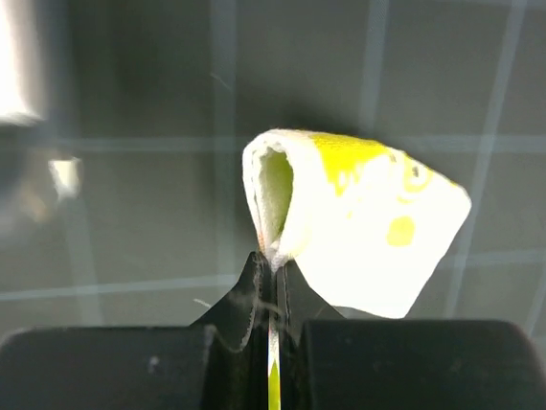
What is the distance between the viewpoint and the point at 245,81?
0.839ft

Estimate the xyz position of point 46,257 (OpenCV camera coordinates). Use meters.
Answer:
(-0.162, 0.037, 0.269)

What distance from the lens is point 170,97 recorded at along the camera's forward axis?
250 mm

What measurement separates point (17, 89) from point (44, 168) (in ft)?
0.24

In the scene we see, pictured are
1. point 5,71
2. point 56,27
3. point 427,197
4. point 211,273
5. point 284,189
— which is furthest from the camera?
point 211,273

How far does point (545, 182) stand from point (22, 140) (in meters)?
0.41

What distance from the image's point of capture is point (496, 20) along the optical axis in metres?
0.27

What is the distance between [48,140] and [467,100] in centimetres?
30.2

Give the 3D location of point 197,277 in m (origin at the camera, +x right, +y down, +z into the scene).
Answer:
(-0.059, 0.057, 0.296)

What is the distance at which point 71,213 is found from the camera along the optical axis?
0.26m

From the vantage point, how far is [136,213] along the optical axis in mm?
271

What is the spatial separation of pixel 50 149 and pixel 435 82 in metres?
0.27

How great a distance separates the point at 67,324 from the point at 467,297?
0.35 metres

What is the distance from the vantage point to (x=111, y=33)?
233 mm

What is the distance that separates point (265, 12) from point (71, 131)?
14.7 cm

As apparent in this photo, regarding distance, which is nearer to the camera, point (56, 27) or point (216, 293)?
point (56, 27)

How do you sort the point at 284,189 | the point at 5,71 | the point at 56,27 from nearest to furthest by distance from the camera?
the point at 284,189 → the point at 5,71 → the point at 56,27

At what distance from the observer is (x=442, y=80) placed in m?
0.28

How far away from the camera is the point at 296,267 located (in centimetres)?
12.5

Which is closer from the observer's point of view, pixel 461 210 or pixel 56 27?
pixel 56 27

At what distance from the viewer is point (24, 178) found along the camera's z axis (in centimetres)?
25.0

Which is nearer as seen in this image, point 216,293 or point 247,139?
point 247,139

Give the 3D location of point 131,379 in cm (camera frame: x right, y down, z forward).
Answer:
(-1.2, 1.4, 3.1)
